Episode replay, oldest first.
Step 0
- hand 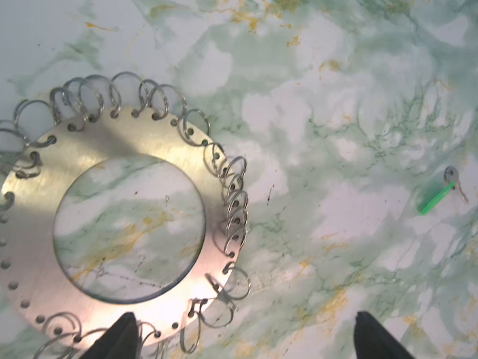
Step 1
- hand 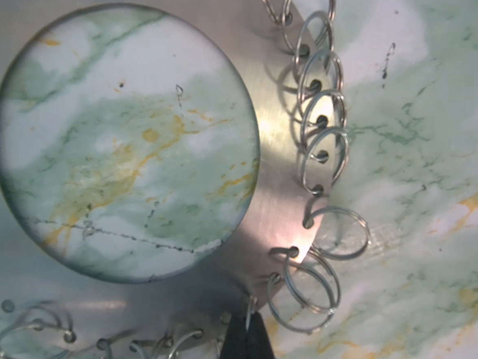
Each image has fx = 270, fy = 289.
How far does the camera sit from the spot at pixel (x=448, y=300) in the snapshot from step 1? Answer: About 4.5 inches
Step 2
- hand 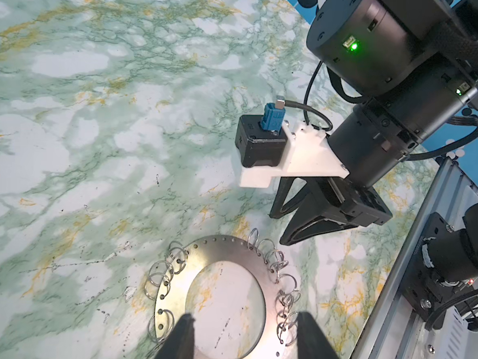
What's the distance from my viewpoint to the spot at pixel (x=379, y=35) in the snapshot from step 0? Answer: About 9.2 inches
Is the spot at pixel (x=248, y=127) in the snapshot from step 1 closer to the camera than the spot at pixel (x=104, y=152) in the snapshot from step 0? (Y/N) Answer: Y
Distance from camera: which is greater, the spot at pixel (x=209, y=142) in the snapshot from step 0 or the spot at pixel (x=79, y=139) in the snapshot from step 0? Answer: The spot at pixel (x=209, y=142) in the snapshot from step 0
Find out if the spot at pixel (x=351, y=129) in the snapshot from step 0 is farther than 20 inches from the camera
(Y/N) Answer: N
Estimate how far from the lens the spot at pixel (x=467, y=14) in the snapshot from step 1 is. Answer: About 3.7 inches
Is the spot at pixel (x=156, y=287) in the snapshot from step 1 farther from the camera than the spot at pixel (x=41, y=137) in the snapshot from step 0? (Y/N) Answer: N
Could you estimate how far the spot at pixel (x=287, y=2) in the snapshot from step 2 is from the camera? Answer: About 26.6 inches
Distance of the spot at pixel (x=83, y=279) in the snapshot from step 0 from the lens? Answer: About 6.4 inches
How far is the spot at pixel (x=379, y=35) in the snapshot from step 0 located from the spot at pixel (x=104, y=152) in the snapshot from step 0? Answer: About 9.4 inches
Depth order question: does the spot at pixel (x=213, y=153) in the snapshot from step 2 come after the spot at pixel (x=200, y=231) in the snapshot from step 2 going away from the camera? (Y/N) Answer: Y
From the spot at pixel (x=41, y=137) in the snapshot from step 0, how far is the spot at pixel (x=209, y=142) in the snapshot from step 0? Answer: About 3.8 inches
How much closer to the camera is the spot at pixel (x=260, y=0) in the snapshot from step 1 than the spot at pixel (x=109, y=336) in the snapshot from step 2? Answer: 5.6 inches
